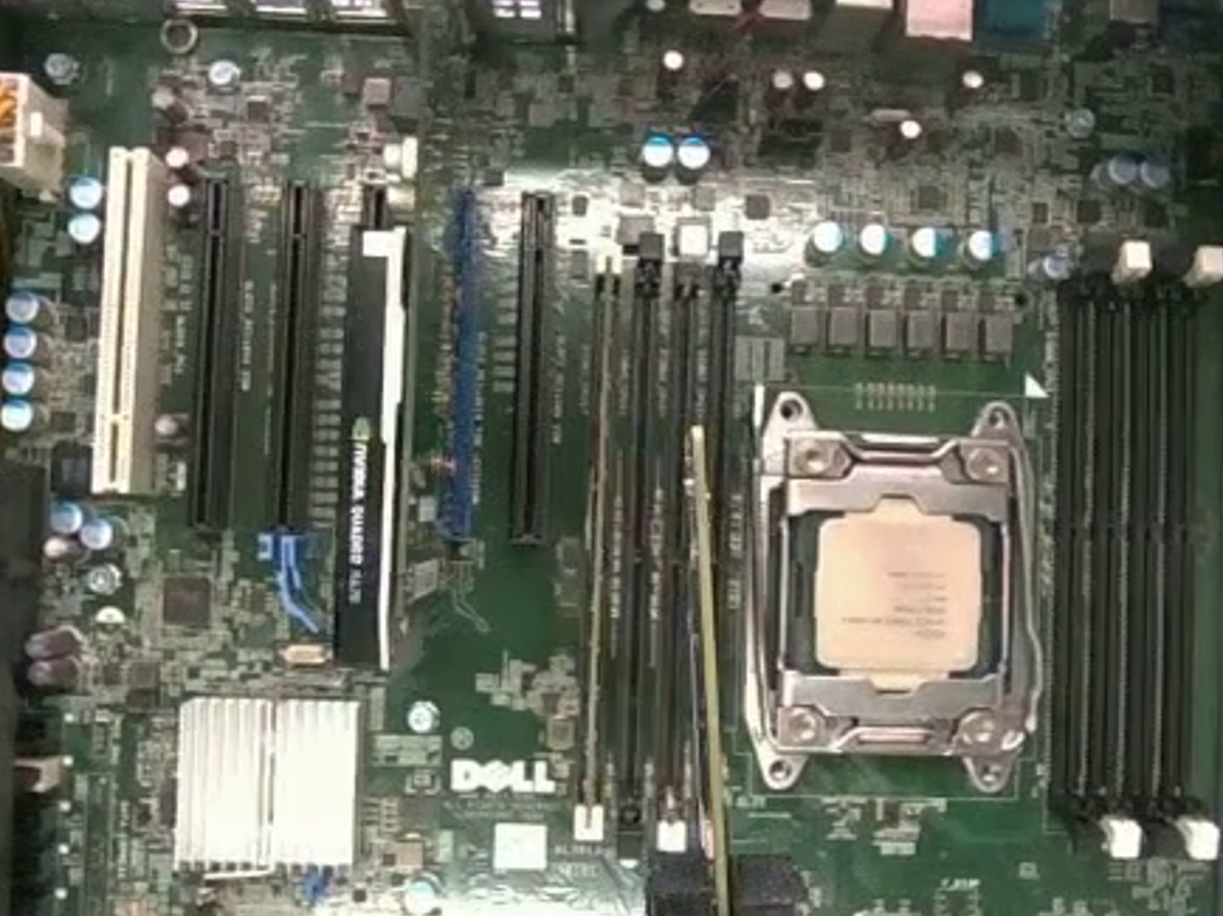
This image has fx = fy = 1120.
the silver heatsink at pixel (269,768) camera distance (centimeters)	28
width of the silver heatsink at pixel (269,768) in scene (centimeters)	4
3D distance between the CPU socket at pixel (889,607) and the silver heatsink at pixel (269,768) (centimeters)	16
